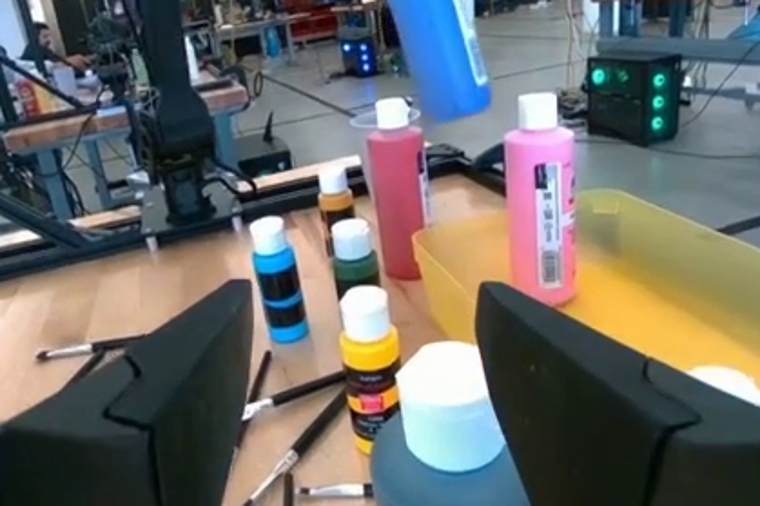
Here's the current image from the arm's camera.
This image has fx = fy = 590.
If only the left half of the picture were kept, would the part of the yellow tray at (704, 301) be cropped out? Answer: yes
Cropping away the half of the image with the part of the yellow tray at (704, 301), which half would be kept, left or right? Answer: left
